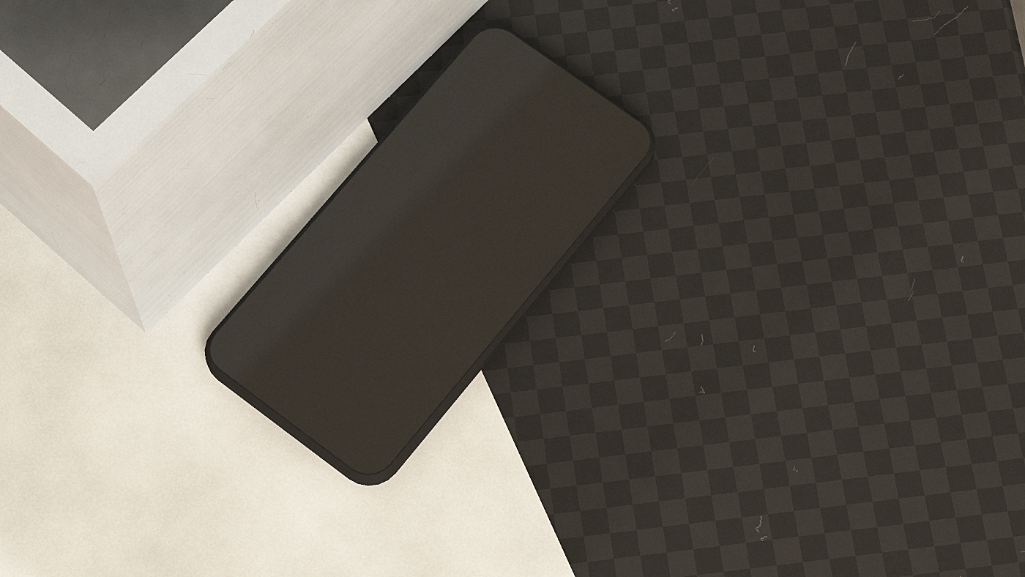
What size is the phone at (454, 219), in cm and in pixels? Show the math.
True span ≈ 15.9 cm
Edges: (282, 428), (575, 74)
Apparent span = √((575 − 282)² + (428 − 74)²) = 460 px
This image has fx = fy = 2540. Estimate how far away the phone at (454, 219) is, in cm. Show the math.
Depth = focal length × true span / apparent span = 2540 × 15.9 / 460 = 87.8 cm
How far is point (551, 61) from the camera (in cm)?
86.8
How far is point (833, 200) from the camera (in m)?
0.86
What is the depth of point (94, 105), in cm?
86.6
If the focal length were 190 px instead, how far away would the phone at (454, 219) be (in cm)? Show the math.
Depth = focal length × true span / apparent span = 190 × 15.9 / 460 = 6.6 cm
